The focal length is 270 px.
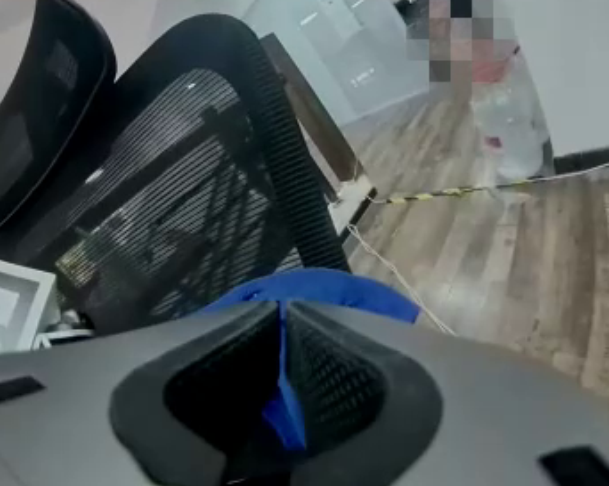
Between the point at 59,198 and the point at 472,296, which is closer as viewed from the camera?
the point at 59,198

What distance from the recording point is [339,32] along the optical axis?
8.869 ft

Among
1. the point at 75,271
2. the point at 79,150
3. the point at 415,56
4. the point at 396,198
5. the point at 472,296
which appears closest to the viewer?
the point at 79,150

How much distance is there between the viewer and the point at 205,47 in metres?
0.163

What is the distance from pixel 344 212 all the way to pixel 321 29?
2.727 m

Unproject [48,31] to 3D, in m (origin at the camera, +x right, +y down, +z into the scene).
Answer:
(-0.227, -0.169, 0.127)

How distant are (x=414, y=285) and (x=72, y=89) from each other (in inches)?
48.17

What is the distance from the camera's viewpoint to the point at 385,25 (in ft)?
7.740

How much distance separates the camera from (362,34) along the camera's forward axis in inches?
101.54

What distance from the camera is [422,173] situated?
1.669 meters

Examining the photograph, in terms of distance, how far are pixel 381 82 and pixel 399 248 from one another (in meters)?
2.691

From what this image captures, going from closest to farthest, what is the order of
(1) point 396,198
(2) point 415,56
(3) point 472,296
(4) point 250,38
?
(4) point 250,38 < (3) point 472,296 < (1) point 396,198 < (2) point 415,56

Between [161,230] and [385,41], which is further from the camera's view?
[385,41]

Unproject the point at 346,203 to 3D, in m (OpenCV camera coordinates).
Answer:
(0.283, -0.255, 1.794)

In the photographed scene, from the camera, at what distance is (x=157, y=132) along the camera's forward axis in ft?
0.672

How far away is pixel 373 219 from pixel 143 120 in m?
1.556

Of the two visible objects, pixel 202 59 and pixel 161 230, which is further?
pixel 161 230

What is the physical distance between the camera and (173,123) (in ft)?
0.659

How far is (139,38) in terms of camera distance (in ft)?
6.211

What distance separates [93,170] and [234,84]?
0.175 meters

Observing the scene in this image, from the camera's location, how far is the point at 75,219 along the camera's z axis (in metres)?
0.241

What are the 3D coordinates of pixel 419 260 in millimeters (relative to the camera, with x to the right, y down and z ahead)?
(517, 94, 1209)

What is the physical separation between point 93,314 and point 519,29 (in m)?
1.345
